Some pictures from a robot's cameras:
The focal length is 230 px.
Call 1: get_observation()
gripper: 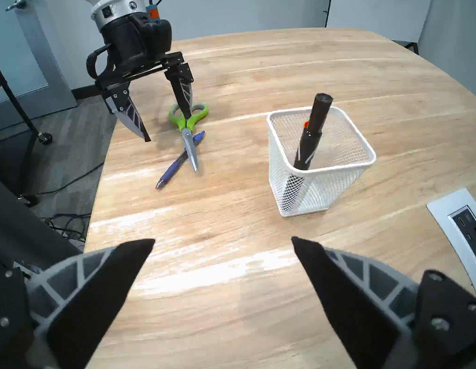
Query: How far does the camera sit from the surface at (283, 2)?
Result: 170 cm
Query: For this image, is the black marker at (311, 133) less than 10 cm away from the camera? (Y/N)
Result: N
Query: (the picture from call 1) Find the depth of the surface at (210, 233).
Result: 29 cm
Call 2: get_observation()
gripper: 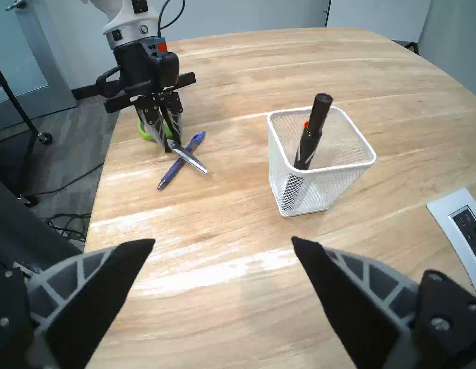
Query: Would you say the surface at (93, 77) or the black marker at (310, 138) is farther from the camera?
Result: the surface at (93, 77)
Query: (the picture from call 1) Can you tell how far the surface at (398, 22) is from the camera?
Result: 180 cm
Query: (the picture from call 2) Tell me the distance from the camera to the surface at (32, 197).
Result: 112 cm
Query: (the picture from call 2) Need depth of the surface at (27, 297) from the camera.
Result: 5 cm
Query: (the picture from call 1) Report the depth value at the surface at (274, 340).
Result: 22 cm
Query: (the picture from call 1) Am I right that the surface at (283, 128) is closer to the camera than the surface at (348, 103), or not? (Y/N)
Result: Y
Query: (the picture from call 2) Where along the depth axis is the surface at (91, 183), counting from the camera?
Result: 124 cm
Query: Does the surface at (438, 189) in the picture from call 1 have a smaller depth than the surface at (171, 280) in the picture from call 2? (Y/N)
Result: N
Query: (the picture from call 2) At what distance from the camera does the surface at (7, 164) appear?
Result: 116 cm
